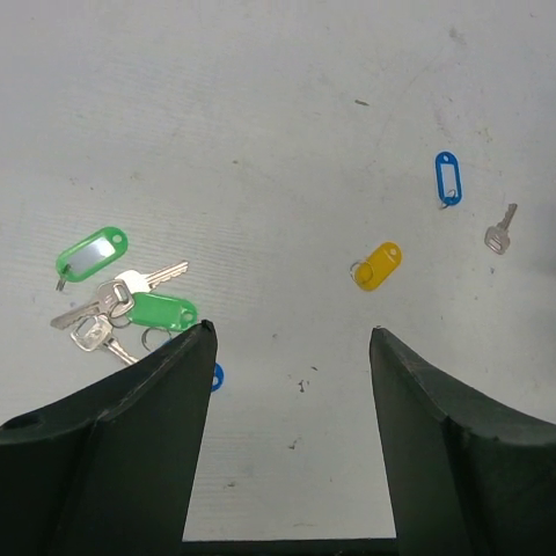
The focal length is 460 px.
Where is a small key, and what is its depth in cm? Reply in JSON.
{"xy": [497, 240], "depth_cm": 40.7}
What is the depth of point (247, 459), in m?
0.320
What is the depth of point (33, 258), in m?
0.294
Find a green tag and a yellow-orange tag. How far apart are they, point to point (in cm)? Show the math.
Green tag: pixel (154, 309), depth ≈ 31.2 cm
Yellow-orange tag: pixel (371, 272), depth ≈ 36.5 cm
Offset in the image plane ≈ 15.8 cm
Depth offset = 36.5 − 31.2 = 5.3 cm
Distance = √(offset in the image plane² + depth offset²) = √(15.8² + 5.3²) = 16.7 cm
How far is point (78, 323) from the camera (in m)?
0.297
